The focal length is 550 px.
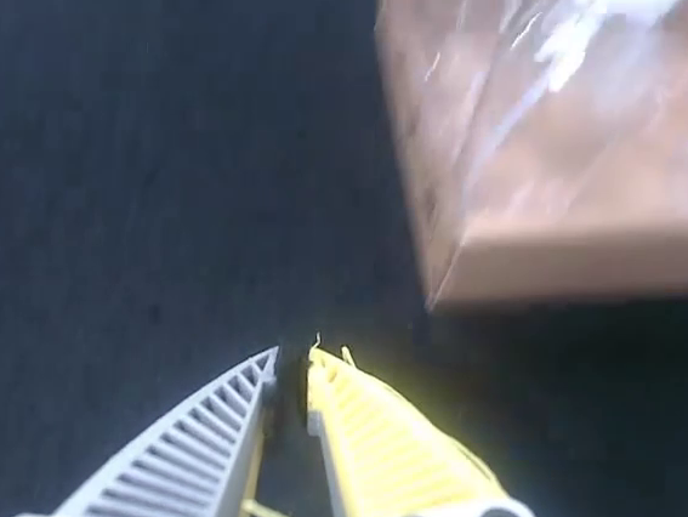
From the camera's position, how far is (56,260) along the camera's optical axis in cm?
20.7

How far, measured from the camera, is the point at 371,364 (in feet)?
0.619

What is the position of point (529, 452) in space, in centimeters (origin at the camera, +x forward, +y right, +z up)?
(17.6, 5.9, -6.1)

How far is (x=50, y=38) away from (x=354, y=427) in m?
0.252

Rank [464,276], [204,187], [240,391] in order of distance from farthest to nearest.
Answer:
[204,187] → [464,276] → [240,391]

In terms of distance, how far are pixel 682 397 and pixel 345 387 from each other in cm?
13.2

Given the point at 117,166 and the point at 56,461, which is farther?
the point at 117,166

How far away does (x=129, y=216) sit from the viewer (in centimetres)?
21.6

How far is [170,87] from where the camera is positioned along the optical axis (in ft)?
0.806

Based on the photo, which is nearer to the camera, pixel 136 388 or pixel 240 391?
pixel 240 391

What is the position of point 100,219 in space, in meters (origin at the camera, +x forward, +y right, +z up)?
(0.215, -0.095, 0.015)

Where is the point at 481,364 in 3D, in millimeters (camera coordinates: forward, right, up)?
(188, 47, -36)

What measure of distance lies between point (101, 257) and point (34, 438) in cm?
6.6

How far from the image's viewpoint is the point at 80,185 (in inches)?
8.77

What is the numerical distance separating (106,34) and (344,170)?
137 millimetres

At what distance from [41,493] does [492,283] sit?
0.157 metres

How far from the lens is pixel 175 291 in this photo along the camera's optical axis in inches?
7.93

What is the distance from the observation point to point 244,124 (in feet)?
0.774

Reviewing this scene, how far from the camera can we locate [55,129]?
236mm

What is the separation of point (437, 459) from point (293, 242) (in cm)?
13.1

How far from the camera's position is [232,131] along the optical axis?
0.769 ft

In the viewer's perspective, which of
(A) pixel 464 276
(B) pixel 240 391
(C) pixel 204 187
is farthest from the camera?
(C) pixel 204 187
